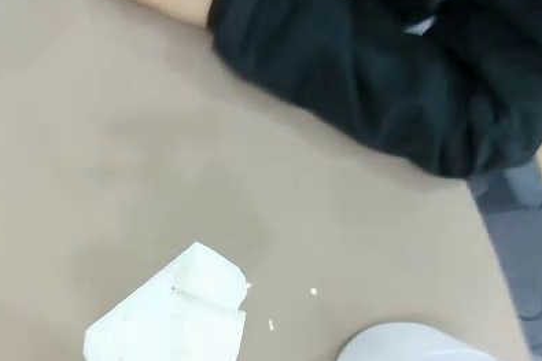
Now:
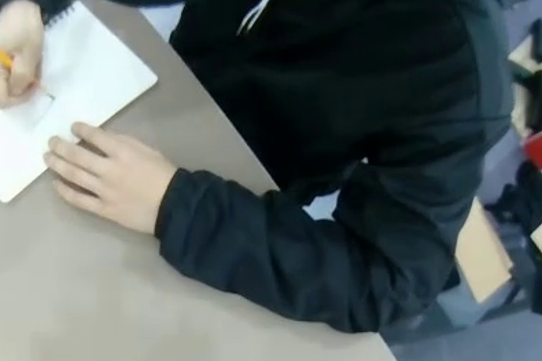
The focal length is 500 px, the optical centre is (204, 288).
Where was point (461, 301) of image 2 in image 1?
[530, 179]
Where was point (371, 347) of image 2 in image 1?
[455, 199]
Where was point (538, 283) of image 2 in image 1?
out of view
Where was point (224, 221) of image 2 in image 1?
[297, 15]
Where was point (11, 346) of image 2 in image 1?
[23, 160]
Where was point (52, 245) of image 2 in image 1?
[79, 39]
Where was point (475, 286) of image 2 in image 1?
out of view
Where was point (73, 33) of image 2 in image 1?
out of view
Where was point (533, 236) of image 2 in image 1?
out of view
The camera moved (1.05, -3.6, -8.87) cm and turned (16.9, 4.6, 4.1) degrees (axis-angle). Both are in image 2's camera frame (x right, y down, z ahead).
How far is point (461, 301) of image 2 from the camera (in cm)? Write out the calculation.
In image 1: (530, 179)
Lens distortion: too large to triangulate
Depth ≈ 109.9 cm
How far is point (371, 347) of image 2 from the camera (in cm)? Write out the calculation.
In image 1: (455, 199)
Lens distortion: too large to triangulate
Depth ≈ 52.5 cm
